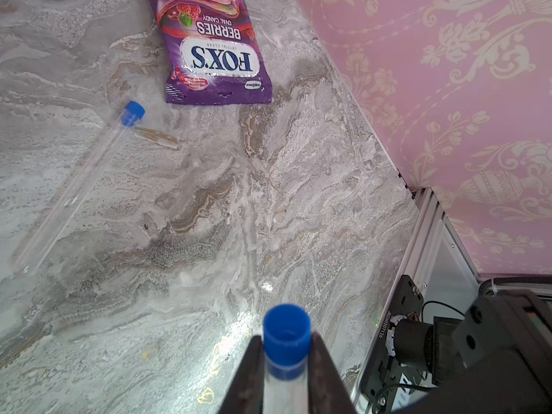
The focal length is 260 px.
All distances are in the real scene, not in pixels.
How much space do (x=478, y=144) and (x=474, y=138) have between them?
14mm

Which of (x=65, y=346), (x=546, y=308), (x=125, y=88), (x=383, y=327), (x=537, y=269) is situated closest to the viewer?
(x=546, y=308)

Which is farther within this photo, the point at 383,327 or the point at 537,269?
the point at 537,269

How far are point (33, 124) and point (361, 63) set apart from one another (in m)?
0.50

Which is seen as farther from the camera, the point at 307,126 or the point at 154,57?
the point at 307,126

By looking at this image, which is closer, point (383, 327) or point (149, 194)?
point (149, 194)

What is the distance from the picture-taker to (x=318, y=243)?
0.38 m

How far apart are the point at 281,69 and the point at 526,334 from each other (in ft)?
1.23

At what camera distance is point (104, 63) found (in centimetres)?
25.7

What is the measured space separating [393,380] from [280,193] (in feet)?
1.06

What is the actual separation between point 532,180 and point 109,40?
66.5cm

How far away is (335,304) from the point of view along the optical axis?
1.253 feet

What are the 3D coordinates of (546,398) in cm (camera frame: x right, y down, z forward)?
(9.6, 6.4, 9.3)

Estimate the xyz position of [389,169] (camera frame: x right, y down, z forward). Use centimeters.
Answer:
(22.1, -6.9, 50.3)

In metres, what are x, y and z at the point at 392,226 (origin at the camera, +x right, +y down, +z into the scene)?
(0.215, 0.032, 0.482)

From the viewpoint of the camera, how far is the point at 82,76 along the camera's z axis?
246 millimetres

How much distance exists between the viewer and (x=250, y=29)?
323mm

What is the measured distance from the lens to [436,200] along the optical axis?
0.59 meters

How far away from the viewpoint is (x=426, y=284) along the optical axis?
51.6 centimetres

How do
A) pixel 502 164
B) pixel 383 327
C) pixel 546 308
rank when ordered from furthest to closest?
pixel 502 164, pixel 383 327, pixel 546 308

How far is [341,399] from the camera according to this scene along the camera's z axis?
67 mm

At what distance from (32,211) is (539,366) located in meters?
0.32

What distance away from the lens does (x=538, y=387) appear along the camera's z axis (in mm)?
95
